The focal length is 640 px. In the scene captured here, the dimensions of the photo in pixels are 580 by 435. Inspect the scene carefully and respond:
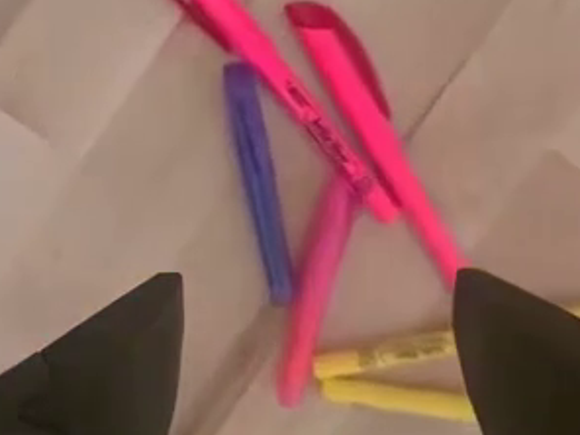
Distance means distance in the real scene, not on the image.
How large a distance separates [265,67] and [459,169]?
0.082 m

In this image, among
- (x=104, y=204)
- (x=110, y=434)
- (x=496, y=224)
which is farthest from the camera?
(x=496, y=224)

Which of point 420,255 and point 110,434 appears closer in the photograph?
point 110,434

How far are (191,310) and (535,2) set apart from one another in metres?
0.170

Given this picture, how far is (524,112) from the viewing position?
239mm

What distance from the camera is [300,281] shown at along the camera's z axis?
0.778 feet

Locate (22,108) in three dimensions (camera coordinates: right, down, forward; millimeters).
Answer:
(-93, -38, 214)

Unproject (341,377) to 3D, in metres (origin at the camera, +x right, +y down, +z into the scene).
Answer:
(0.020, 0.061, 0.247)

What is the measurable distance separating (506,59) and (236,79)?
0.100 metres

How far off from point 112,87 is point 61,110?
0.019 m

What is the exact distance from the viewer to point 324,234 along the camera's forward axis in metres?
0.232

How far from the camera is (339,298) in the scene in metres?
0.243

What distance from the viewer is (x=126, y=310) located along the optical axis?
85 millimetres

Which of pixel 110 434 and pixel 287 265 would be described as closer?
pixel 110 434

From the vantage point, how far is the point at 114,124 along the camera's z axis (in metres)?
0.219

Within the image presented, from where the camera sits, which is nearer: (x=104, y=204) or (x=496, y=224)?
(x=104, y=204)

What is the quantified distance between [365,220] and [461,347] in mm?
134

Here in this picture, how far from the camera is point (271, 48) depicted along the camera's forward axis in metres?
0.218

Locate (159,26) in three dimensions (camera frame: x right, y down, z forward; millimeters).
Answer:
(-45, -66, 215)

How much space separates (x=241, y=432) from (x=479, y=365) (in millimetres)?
168

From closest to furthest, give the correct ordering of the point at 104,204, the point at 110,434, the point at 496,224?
1. the point at 110,434
2. the point at 104,204
3. the point at 496,224

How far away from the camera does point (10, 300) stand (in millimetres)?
225

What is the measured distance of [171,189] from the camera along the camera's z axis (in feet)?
0.741
